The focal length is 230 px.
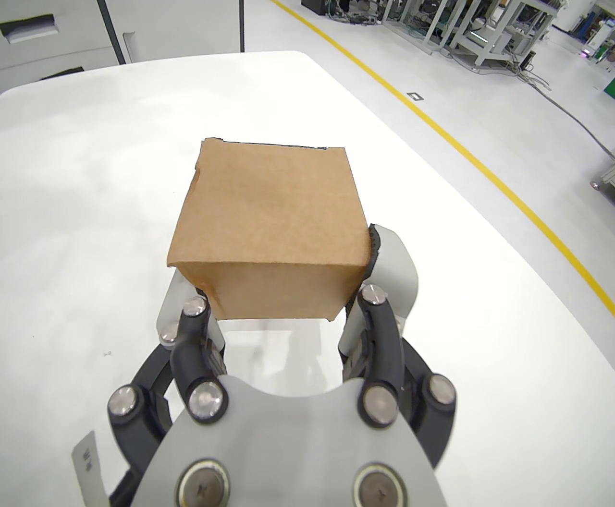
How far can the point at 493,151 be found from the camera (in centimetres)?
167.8

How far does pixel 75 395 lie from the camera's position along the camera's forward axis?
161 millimetres

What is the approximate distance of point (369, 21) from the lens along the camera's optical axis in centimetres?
281.9

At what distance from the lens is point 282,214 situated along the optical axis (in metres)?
0.102

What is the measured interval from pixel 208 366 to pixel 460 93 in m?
2.999

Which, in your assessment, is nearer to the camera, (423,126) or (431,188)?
(431,188)

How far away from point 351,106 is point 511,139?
89.51 inches

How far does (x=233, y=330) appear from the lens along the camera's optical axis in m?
0.205

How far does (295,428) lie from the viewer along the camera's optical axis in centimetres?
5.1

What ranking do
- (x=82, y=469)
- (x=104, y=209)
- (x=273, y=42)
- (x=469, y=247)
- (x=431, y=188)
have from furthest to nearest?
(x=273, y=42) → (x=431, y=188) → (x=469, y=247) → (x=104, y=209) → (x=82, y=469)

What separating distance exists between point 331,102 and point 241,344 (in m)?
0.429

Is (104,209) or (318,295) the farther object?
(104,209)

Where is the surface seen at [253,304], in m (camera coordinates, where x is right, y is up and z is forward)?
(-0.024, -0.030, 0.114)

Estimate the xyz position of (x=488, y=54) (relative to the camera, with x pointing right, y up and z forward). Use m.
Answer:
(2.203, 2.214, 2.473)

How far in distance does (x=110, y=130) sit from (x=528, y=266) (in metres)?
0.595

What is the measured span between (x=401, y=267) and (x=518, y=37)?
174.07 inches

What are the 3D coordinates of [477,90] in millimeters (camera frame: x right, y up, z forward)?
(1820, 1569, 2240)

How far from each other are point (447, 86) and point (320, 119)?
2.612m

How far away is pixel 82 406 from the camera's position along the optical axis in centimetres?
15.8

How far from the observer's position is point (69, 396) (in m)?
0.160

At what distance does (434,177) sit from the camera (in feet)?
1.146

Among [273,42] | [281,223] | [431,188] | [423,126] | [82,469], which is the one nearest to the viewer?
[281,223]

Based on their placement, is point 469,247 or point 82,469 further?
point 469,247
